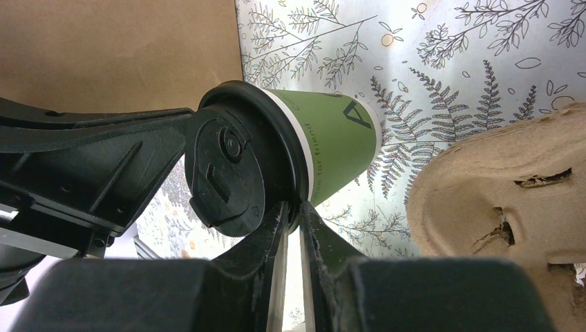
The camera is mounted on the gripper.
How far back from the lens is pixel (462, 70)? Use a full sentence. From the viewpoint of this photo, pixel (462, 70) is 7.0in away.
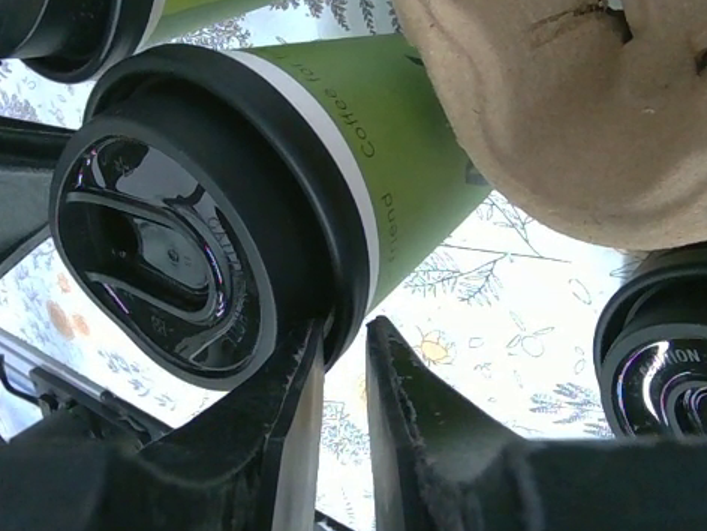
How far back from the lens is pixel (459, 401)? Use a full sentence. From the viewpoint of this photo, pixel (459, 401) is 3.6in away.
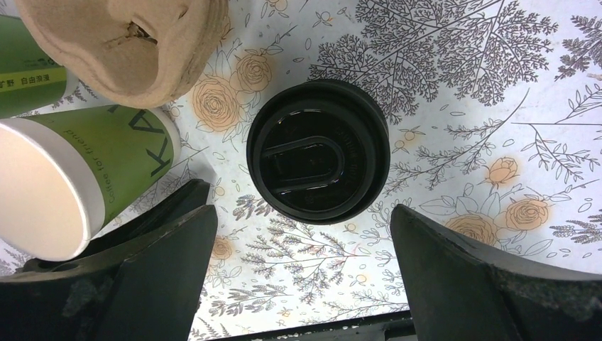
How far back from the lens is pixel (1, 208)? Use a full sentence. From the viewpoint of this photo, pixel (1, 208) is 7.0in away.
